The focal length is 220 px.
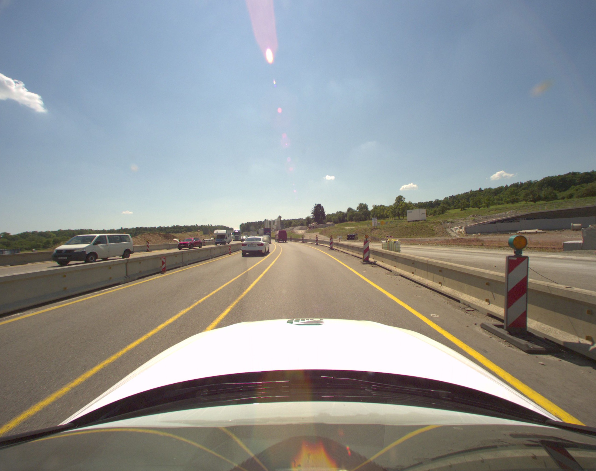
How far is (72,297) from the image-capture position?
18.8ft

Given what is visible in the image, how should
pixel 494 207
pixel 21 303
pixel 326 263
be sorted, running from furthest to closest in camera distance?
pixel 494 207, pixel 326 263, pixel 21 303

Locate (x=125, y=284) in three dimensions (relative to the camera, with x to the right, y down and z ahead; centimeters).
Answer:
(-576, 162, 728)

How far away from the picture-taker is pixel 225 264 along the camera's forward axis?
38.7 feet

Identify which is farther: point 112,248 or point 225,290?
point 112,248

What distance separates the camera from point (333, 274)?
8523 mm

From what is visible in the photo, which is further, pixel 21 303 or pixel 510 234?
pixel 510 234

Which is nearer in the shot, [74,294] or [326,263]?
[74,294]

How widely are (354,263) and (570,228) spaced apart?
187 feet

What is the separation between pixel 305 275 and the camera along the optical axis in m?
8.22

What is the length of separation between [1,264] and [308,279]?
21103 mm

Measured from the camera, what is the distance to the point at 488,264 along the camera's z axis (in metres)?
12.0

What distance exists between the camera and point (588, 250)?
15894 millimetres

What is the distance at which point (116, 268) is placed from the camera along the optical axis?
7329 millimetres

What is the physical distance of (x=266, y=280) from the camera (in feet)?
24.7

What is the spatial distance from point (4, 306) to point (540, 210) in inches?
3184

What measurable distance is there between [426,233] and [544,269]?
44.1 metres

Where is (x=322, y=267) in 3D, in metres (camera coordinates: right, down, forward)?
(0.90, 1.50, 10.10)

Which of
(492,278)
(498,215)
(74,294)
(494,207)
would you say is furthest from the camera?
(494,207)

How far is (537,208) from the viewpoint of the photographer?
2185 inches

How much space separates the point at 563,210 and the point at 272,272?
62658 mm

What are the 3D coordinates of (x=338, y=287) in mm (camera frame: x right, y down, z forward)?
(1047, 1501, 6422)

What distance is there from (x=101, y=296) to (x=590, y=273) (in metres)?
17.3
